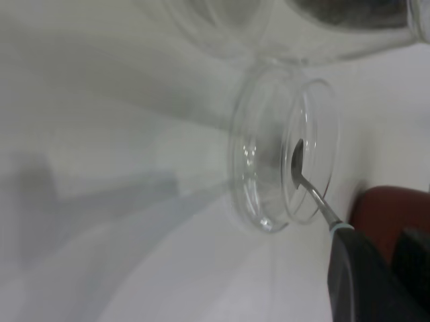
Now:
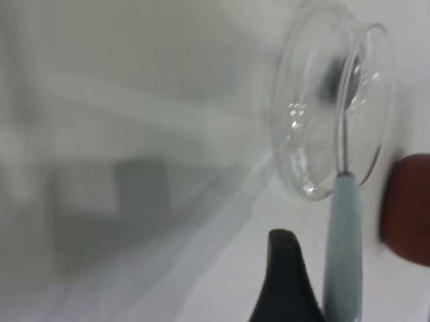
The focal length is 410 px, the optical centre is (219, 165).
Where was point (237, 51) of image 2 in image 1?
[207, 111]
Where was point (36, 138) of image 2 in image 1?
[51, 188]
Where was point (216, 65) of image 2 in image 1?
[189, 123]
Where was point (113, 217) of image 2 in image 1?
[107, 248]
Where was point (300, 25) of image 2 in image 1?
[260, 86]
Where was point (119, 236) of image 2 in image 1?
[111, 263]
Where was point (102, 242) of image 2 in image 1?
[98, 268]
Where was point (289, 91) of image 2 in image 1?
[252, 139]
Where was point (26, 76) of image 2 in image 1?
[45, 142]
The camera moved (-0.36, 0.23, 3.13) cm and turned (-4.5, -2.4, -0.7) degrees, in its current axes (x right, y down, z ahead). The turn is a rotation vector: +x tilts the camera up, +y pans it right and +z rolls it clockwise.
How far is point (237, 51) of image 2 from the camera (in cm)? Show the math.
Same point in image 1: (207, 111)
Lens distortion: small
With the camera's turn undone = (207, 111) rotated by (4.5, 2.4, 0.7) degrees = (225, 78)
Disparity in y = 78 - 51 = 27 px
Pixels from centre = 78 - 165 = -87 px
Depth = (focal length · move down - pixels from centre · move ahead) / disparity = (410 · 0.23 - (-87) · 3.13) / 27 = (94.3 - (-272.31)) / 27 = 366.61 / 27 = 13.6 cm
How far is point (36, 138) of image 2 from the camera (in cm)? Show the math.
Same point in image 1: (51, 188)
Lens distortion: small
With the camera's turn undone = (51, 188) rotated by (4.5, 2.4, 0.7) degrees = (71, 154)
Disparity in x = 71 - 36 = 35 px
Pixels from centre = 71 - 219 = -148 px
Depth = (focal length · move right - pixels from centre · move ahead) / disparity = (410 · (-0.36) - (-148) · 3.13) / 35 = (-147.6 - (-463.24)) / 35 = 315.64 / 35 = 9.0 cm
